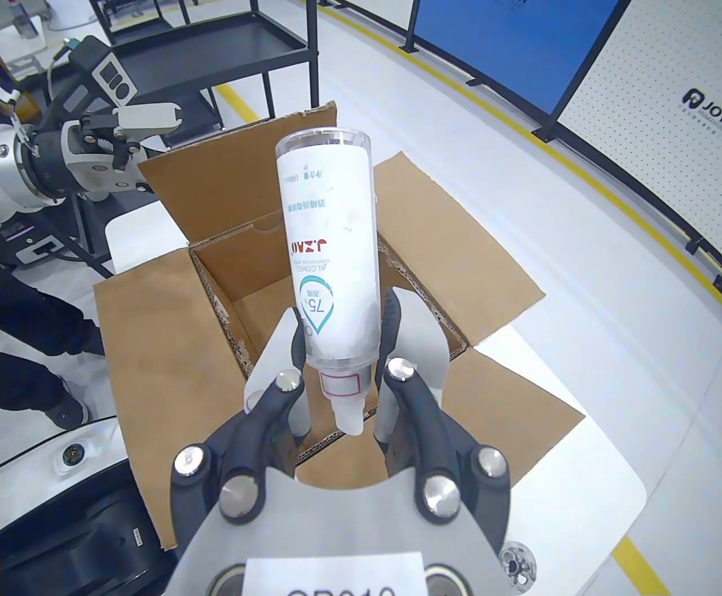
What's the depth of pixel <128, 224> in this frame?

53.7 cm

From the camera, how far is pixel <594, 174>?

178.8 cm

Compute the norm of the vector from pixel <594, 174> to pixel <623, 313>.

109.2 cm

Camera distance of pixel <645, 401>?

109.5 cm

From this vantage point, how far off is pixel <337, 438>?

25.5 cm

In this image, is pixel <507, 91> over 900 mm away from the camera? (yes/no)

Yes

